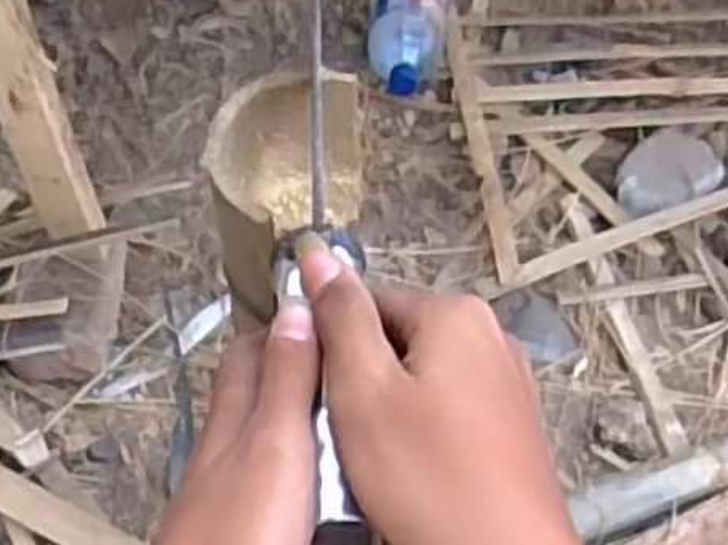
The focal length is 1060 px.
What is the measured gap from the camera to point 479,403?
312 mm

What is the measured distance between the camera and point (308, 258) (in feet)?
1.195

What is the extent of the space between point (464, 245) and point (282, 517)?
0.816 metres

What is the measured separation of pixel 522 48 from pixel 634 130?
0.188m

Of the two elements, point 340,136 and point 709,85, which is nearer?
point 340,136

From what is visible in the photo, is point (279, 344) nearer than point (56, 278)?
Yes

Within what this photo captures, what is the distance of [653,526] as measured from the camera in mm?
843

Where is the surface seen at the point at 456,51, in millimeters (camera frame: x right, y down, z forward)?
(107, -256, 1292)

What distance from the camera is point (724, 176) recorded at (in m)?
1.159

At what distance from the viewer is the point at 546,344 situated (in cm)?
98.5

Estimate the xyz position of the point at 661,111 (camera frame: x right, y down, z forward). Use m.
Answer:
(0.330, -0.177, 1.234)

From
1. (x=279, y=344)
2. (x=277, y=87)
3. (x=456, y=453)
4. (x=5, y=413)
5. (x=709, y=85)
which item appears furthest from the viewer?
(x=709, y=85)

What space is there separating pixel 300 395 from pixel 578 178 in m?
0.890

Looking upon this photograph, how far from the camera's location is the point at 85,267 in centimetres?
99.8

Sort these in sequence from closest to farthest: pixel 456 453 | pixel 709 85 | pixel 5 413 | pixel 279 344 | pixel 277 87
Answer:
pixel 456 453
pixel 279 344
pixel 277 87
pixel 5 413
pixel 709 85

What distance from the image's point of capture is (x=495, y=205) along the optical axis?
3.602 feet

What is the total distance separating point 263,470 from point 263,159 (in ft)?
0.612

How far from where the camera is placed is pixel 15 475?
0.834 meters

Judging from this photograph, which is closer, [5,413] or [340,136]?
[340,136]

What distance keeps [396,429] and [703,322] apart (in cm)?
81.3

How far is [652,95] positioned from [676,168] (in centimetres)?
13.5

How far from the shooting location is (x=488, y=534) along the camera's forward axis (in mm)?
289

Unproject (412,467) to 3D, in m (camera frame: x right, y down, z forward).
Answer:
(0.014, 0.057, 0.304)
